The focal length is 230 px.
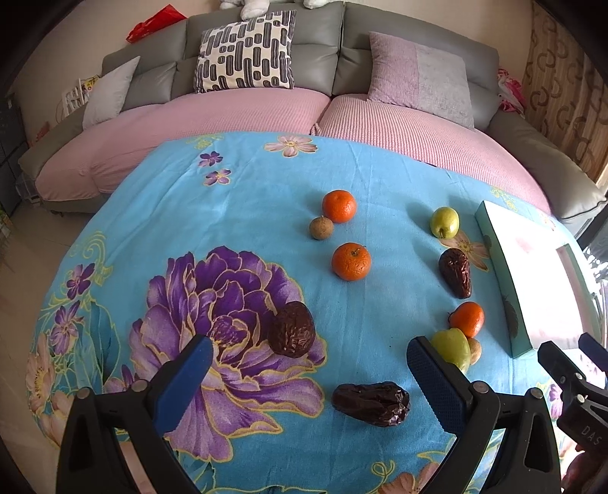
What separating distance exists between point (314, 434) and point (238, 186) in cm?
29.0

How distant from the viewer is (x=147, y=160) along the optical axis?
0.330 meters

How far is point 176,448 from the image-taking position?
0.382 ft

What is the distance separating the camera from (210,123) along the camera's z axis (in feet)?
1.489

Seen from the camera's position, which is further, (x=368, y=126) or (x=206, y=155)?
(x=368, y=126)

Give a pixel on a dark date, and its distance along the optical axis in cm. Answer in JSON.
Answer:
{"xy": [292, 329], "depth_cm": 15.8}

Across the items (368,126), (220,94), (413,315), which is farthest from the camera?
(220,94)

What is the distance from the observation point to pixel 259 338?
0.182m

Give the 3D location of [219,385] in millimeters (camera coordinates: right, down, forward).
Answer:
(-68, 90, 154)

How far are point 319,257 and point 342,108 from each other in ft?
1.889

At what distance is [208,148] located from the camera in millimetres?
345

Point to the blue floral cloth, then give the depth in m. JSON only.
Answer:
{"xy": [247, 198], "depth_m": 0.275}

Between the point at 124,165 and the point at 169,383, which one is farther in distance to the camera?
the point at 124,165

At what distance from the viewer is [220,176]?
0.984 ft

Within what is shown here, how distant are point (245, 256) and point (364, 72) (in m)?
0.911

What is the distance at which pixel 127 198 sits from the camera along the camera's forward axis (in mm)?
265

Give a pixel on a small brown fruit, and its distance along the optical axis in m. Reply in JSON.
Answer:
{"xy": [321, 228], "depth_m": 0.234}

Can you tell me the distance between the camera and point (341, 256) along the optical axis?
20.6cm

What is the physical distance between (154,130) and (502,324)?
2.771ft

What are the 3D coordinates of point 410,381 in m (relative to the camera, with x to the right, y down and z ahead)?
(0.084, 0.093, 0.162)

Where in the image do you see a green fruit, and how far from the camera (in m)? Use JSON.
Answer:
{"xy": [445, 222], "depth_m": 0.241}
